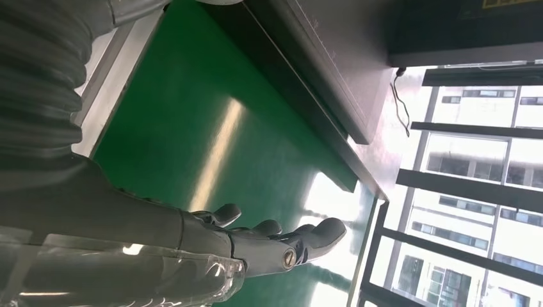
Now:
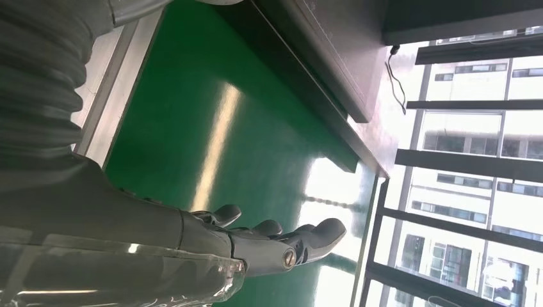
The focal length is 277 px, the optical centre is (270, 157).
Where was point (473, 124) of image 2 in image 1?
[478, 149]
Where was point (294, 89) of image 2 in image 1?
[293, 106]
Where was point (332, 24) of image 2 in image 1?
[335, 43]
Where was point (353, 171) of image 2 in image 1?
[351, 191]
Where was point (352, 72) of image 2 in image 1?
[354, 93]
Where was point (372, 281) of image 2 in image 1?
[367, 302]
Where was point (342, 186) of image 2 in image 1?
[341, 203]
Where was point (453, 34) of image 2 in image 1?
[461, 60]
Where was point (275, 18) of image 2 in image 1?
[276, 33]
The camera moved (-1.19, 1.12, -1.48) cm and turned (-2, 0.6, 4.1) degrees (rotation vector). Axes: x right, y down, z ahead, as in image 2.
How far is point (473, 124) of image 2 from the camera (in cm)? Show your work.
Match in image 1: (478, 149)
Lens distortion: small
With the camera's turn undone = (478, 149) rotated by (2, -0.6, -4.1) degrees = (473, 125)
Shift in y = 125 - 124 = 1 px, too small to triangulate
Depth: about 285.1 cm
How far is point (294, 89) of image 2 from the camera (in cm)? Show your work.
Match in image 1: (293, 106)
Lens distortion: small
With the camera's turn undone = (293, 106) rotated by (2, -0.6, -4.1) degrees = (286, 95)
Shift in x = 286 - 294 = -8 px, too small to triangulate
Depth: about 42.5 cm
